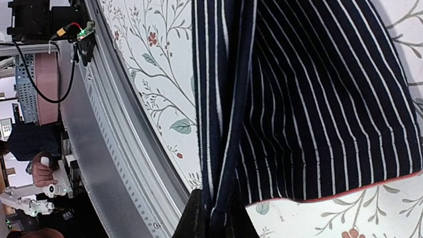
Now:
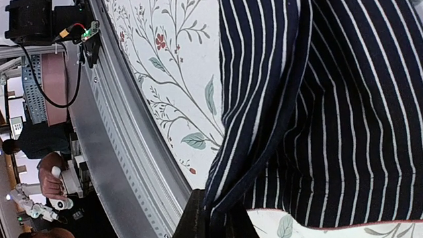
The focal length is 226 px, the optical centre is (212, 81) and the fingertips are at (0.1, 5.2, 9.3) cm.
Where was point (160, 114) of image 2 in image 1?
[151, 104]
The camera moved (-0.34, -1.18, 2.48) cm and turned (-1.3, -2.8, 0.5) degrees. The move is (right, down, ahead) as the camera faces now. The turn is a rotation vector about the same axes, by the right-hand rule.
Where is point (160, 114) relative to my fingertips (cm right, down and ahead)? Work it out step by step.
Same point in image 1: (151, 104)
Lens distortion: small
Without the rotation = (151, 104) rotated by (1.3, 2.8, -0.5) degrees = (163, 99)
Shift in y = 99 - 114 = -15 px
Pixels from centre = 99 - 81 = 18 px
Depth = (focal length * move down - pixels from centre * move ahead) / shift = (226 * (-1.18) - 18 * 2.48) / (-15) = (-266.68 - 44.64) / (-15) = -311.32 / (-15) = 20.8 cm
Right of the camera = (x - centre x) * depth / focal length = (160 - 212) * 20.8 / 226 = -4.8 cm
Down from the camera = (y - centre y) * depth / focal length = (114 - 81) * 20.8 / 226 = 3.0 cm
Offset = (right, down, depth) - fingertips = (-4.8, 3.0, 20.8) - (0.1, 5.2, 9.3) = (-4.9, -2.2, 11.5) cm
Between the fingers? no
